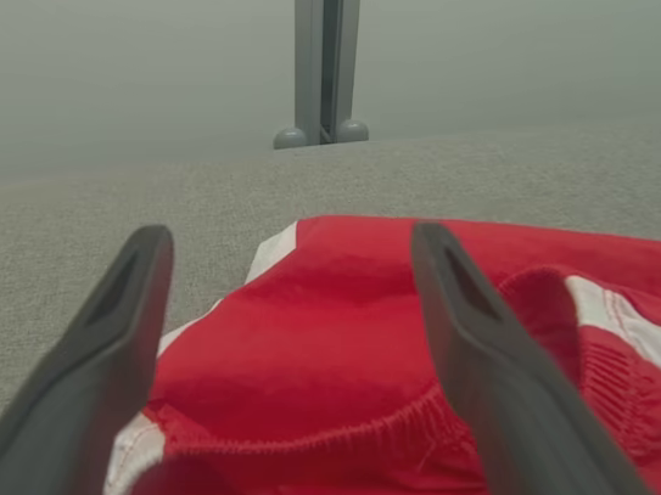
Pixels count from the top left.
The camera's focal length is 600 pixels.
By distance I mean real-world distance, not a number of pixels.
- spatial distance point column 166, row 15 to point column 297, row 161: 304 millimeters
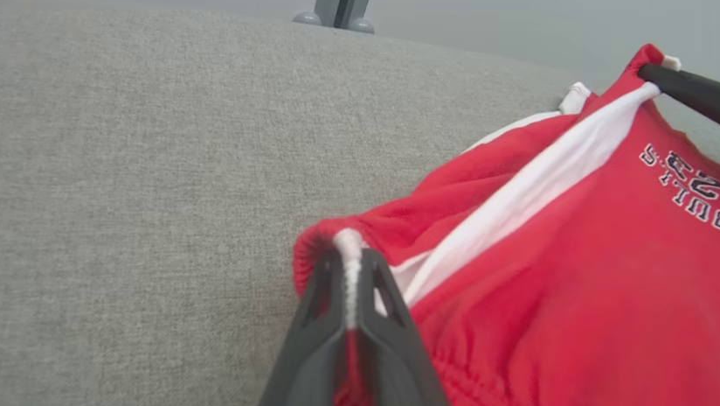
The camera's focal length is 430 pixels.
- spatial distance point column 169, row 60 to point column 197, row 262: 129 millimeters
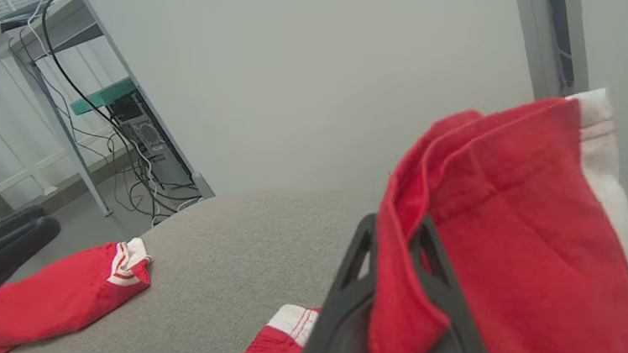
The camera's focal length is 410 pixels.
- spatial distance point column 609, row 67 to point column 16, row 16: 1822 millimeters
